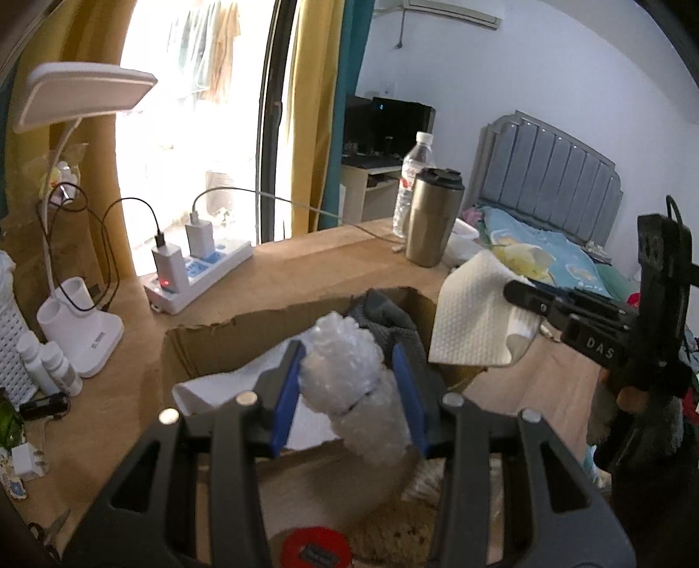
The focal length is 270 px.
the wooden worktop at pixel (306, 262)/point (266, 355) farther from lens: The wooden worktop at pixel (306, 262).
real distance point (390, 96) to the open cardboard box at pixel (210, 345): 219.3 centimetres.
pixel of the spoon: Not in view.
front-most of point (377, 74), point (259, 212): Point (259, 212).
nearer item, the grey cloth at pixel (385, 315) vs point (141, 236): The grey cloth at pixel (385, 315).
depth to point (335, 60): 78.5 centimetres.
